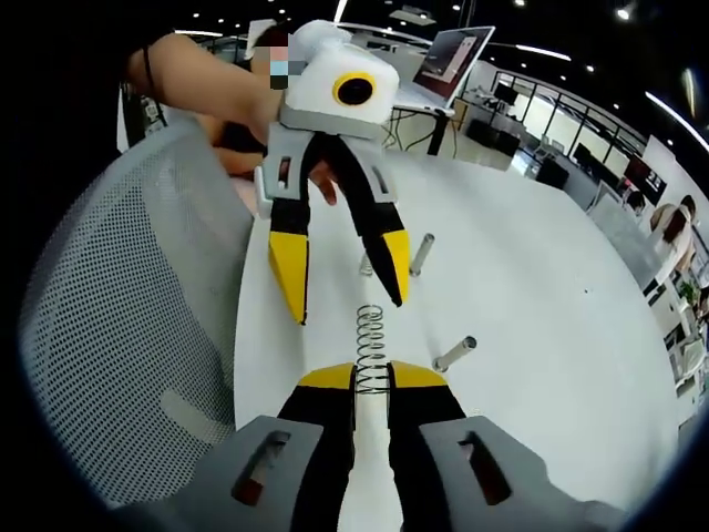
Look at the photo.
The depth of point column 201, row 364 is 15.8 centimeters.
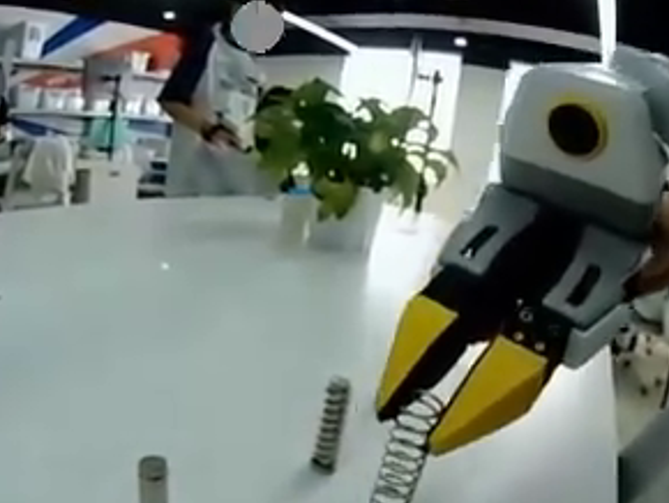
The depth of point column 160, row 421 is 28.3 centimeters.
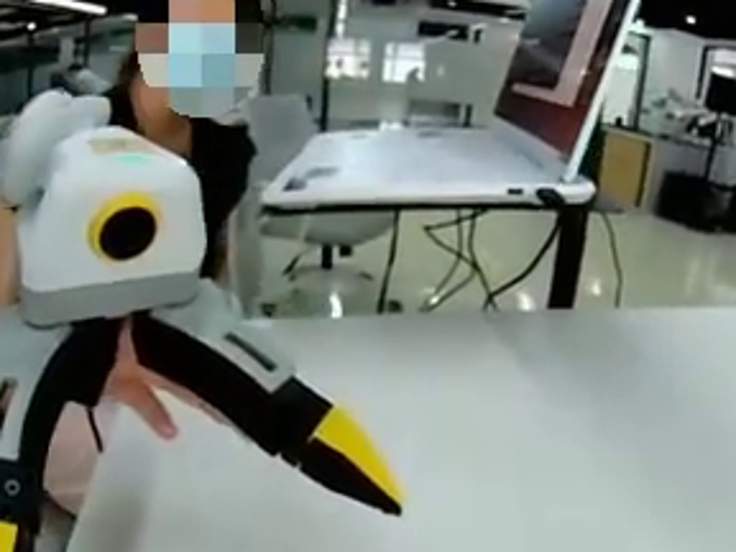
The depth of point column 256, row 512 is 28.3 centimeters.
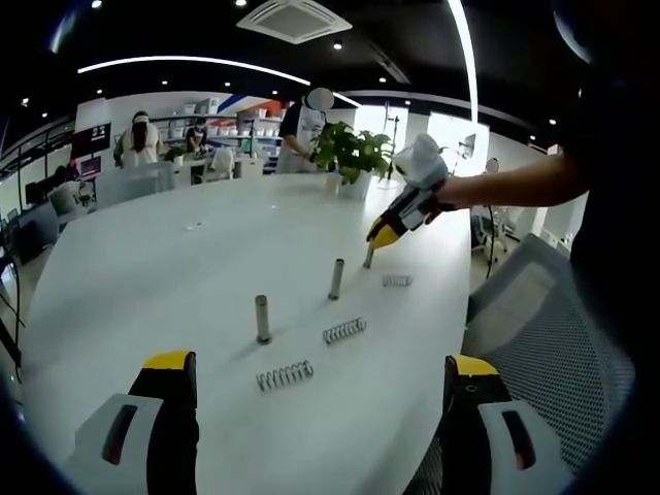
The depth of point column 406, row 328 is 25.5 centimeters.
